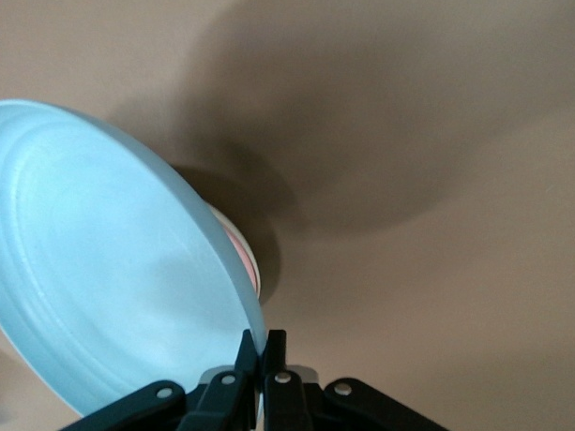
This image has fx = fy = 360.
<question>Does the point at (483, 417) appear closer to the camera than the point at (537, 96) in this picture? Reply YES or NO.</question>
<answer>NO</answer>
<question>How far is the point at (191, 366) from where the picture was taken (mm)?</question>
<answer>196 mm</answer>
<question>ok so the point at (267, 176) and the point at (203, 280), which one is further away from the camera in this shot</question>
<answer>the point at (267, 176)</answer>
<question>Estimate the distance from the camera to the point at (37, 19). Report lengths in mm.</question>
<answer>285 mm</answer>
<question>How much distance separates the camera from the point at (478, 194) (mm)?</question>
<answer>289 mm</answer>
